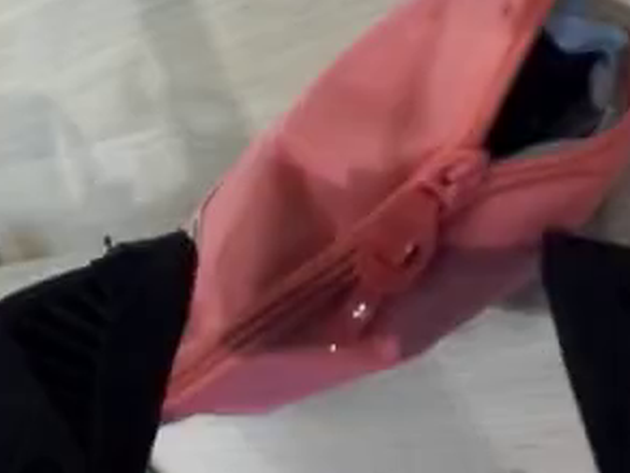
Q1. Let me know the depth of the point at column 241, row 398. Use centimetres. Round it. Answer in JSON.
A1. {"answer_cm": 25}

Q2. depth of the point at column 29, row 76
Use centimetres. Round it. Answer in JSON.
A2. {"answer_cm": 36}

Q3. What distance separates the point at column 74, row 5 from the camera? Use centimetres. Round it. Answer in JSON.
A3. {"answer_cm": 34}

Q4. Quick check: how far is the point at column 218, row 69 from the point at column 304, row 463? Use centimetres. Round it. Answer in JSON.
A4. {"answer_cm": 17}

